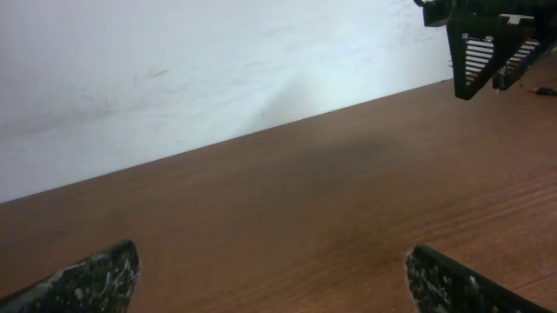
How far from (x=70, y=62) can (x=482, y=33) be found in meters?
0.601

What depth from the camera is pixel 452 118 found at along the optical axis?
21.14 inches

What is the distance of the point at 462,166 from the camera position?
40.4 cm

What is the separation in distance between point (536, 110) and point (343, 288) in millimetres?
513

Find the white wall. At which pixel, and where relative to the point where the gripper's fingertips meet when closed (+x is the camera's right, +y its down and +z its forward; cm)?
(174, 70), offset (-20.0, -20.0, 44.7)

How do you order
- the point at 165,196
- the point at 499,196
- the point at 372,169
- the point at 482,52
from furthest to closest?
the point at 165,196, the point at 372,169, the point at 499,196, the point at 482,52

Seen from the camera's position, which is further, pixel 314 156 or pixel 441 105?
pixel 441 105

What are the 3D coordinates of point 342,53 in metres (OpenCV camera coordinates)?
(0.139, -0.228, 0.620)

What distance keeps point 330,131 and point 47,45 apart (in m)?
0.525

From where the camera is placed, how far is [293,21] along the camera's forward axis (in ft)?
1.853

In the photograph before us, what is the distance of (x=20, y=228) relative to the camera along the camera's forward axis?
1.514ft

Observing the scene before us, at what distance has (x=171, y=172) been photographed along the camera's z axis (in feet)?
1.776

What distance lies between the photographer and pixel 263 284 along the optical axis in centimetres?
29.1

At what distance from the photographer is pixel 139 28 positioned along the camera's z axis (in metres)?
0.498

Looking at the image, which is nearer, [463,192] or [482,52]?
[482,52]

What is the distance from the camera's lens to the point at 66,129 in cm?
53.1

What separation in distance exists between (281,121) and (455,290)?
58.7 centimetres

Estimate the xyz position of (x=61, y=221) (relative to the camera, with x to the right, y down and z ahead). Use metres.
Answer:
(-0.358, 0.106, 0.459)
